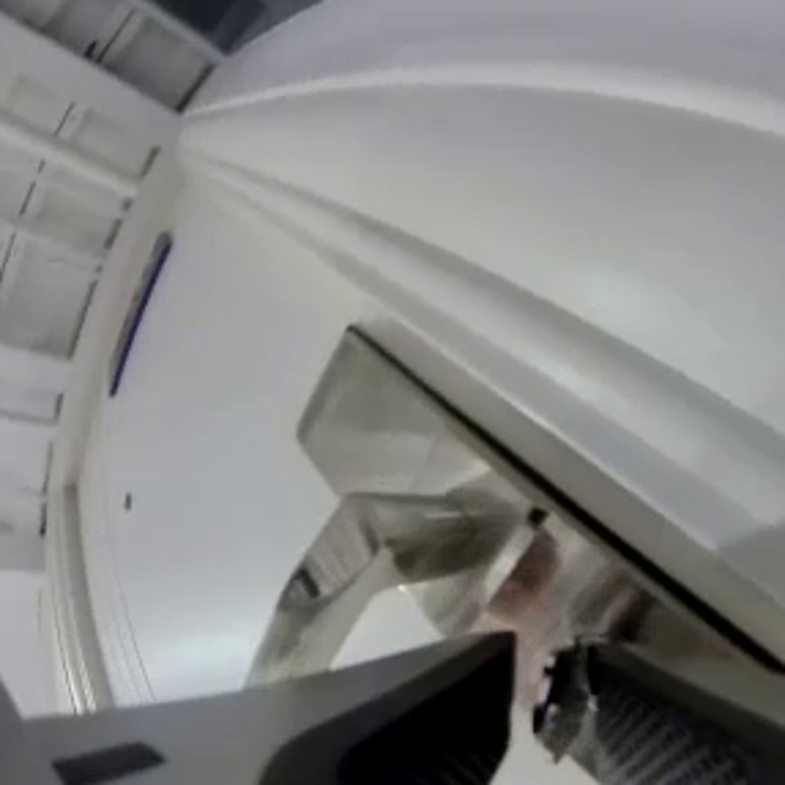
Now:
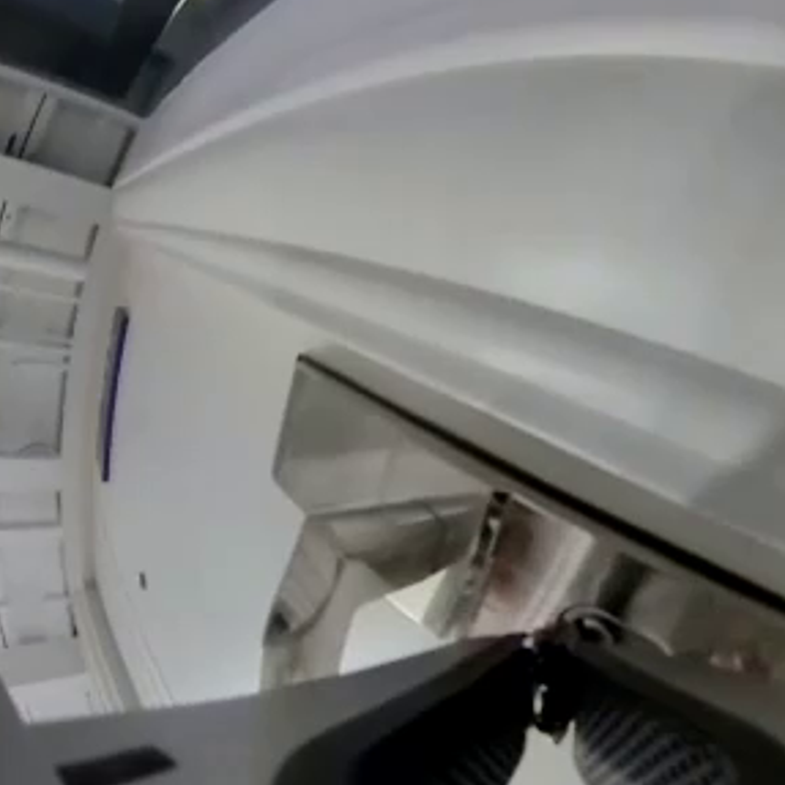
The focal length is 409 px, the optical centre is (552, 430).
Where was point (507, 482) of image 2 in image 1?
[540, 496]
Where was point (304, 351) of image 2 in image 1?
[356, 322]
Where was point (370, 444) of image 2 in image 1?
[408, 429]
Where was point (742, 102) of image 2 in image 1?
out of view
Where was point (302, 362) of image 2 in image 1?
[351, 332]
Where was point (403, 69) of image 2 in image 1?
[522, 76]
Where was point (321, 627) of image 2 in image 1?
[337, 606]
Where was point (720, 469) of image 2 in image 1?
[755, 526]
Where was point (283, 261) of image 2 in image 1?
[355, 230]
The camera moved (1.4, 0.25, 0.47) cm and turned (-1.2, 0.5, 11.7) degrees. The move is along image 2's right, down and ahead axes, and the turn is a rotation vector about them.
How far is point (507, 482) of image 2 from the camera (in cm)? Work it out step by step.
Same point in image 1: (540, 496)
Lens distortion: small
With the camera's turn undone = (540, 496) rotated by (1.2, -0.5, -11.7) degrees = (549, 489)
Parallax in x = 549 - 507 = 42 px
Pixels from centre = 549 - 552 = -3 px
Depth = (focal length * move right - pixels from centre * move ahead) / parallax = (409 * 1.4 - (-3) * 0.47) / 42 = (572.6 - (-1.41)) / 42 = 574.01 / 42 = 13.7 cm
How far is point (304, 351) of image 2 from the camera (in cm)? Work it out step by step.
Same point in image 1: (356, 322)
Lens distortion: too large to triangulate
Depth by eye: about 20.2 cm
